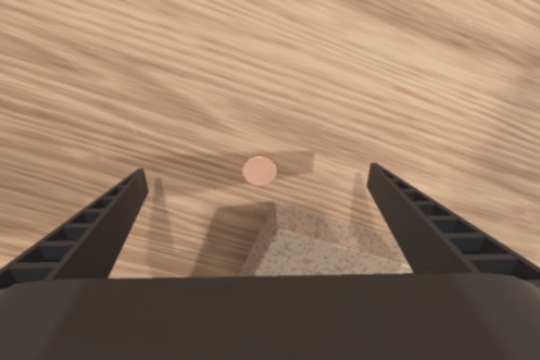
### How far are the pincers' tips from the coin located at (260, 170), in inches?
Approximately 0.7 in.

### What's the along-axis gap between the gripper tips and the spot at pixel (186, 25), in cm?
Estimated 1.8 cm.

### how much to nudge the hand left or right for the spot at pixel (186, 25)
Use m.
Close to 0.031 m left.

